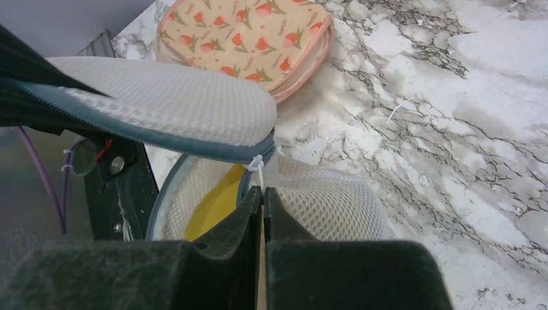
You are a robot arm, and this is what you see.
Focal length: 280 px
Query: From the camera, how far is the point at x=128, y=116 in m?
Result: 0.11 m
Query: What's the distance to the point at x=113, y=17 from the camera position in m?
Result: 0.62 m
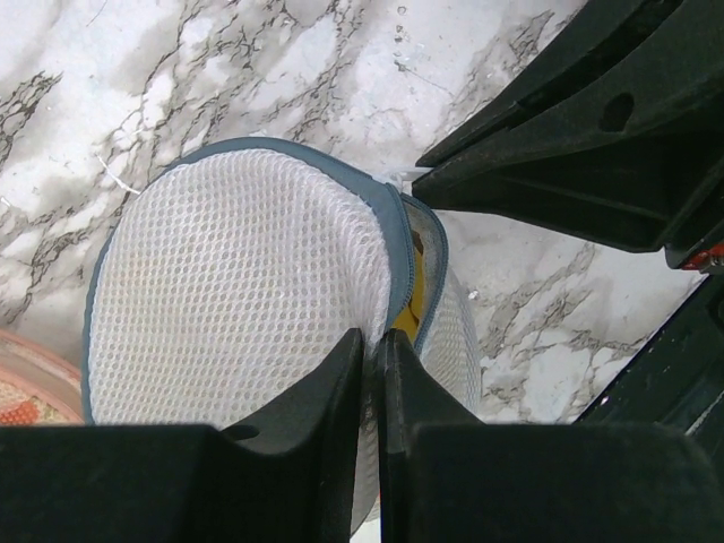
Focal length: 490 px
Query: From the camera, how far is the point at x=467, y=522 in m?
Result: 0.03 m
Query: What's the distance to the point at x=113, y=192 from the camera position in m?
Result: 0.30 m
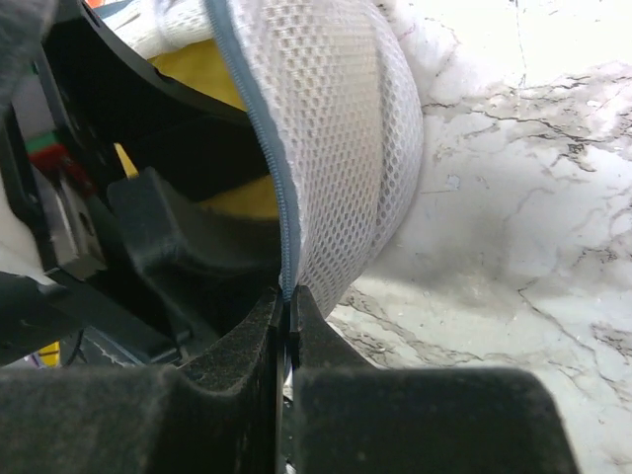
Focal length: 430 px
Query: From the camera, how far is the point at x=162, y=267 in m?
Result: 0.09 m
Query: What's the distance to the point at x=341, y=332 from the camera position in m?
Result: 0.26 m
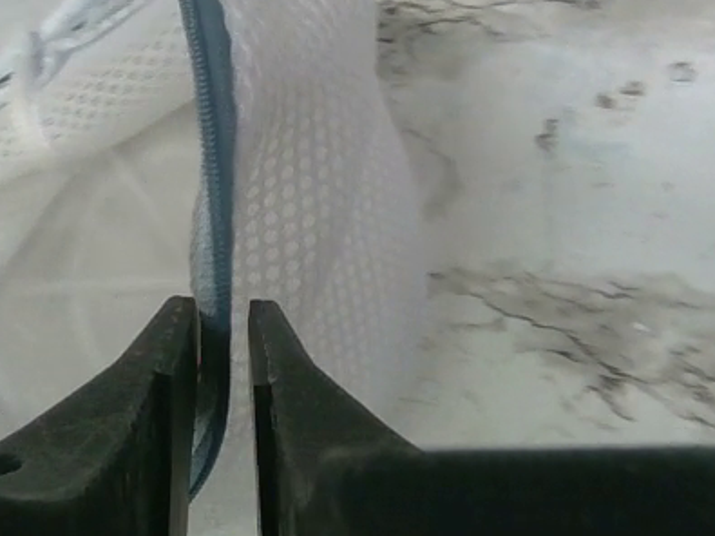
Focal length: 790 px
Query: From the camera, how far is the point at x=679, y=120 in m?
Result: 0.21 m
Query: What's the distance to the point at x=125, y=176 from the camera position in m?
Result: 0.25 m
